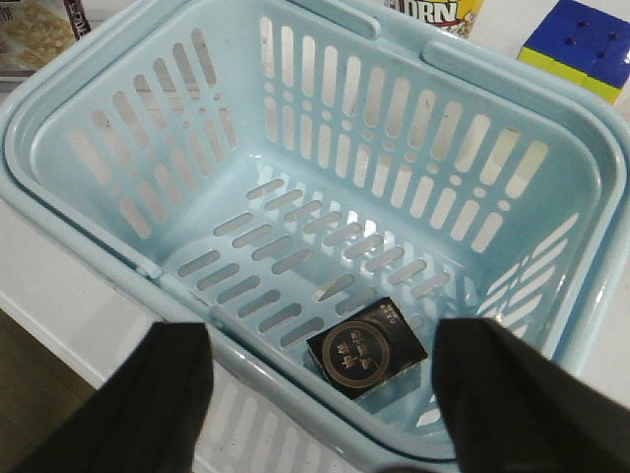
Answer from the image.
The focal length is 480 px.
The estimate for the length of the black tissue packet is 7.2 centimetres.
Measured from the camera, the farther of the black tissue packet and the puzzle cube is the puzzle cube.
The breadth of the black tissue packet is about 5.1 centimetres.
